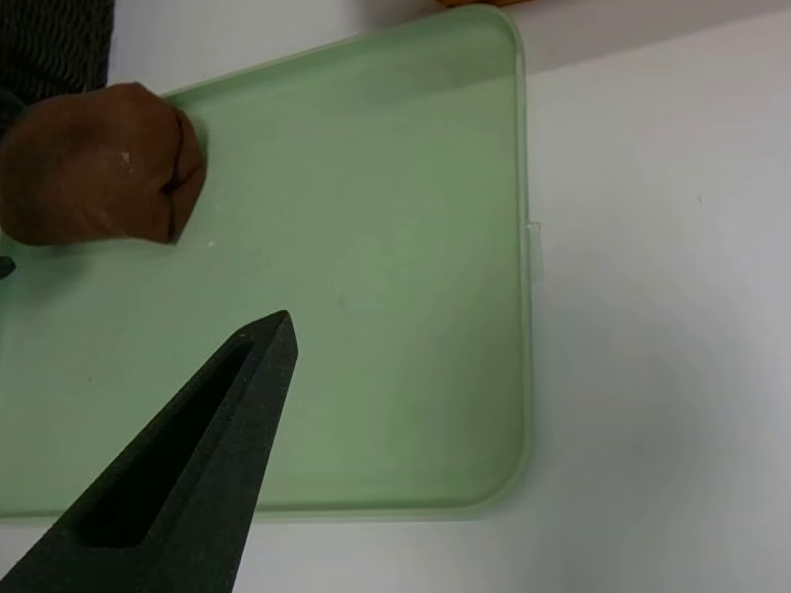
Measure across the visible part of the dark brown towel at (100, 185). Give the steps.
Actual span ≈ 8.3 cm
Opposite edges: (99, 90), (102, 237)
Apparent span = sqrt((102 - 99)^2 + (237 - 90)^2) = 147 px
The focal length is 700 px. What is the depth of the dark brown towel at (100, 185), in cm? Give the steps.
Depth = focal length * actual span / apparent span = 700 * 8.3 / 147 = 39.5 cm
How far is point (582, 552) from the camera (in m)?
0.301
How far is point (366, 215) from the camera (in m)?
0.382
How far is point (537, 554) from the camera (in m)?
0.308
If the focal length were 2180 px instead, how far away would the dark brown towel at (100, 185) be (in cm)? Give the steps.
Depth = focal length * actual span / apparent span = 2180 * 8.3 / 147 = 123.1 cm
